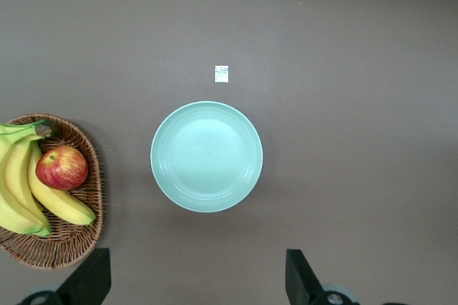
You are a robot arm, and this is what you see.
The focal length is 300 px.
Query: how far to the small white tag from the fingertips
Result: Approx. 416 millimeters
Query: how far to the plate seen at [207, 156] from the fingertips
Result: Approx. 382 millimeters
